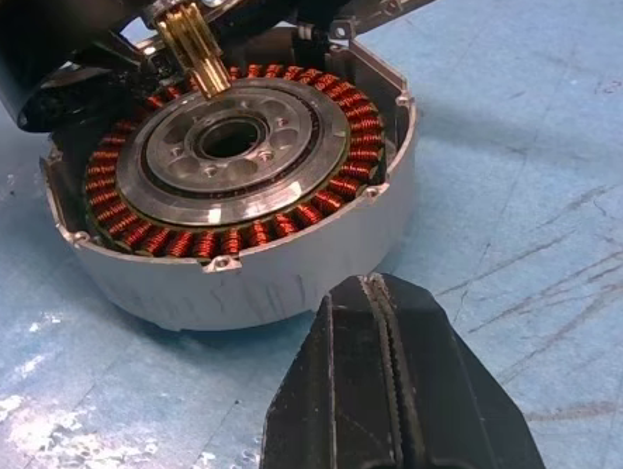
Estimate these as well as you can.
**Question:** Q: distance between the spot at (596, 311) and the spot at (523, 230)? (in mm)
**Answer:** 30 mm

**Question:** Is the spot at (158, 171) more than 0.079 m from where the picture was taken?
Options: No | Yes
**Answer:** Yes

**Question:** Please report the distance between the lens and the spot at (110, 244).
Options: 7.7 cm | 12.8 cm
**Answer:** 12.8 cm

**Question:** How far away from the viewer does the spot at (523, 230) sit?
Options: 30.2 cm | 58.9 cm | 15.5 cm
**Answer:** 15.5 cm

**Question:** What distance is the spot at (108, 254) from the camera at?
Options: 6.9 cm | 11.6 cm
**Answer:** 11.6 cm

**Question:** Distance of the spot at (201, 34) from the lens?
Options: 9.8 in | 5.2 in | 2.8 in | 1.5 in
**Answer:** 5.2 in

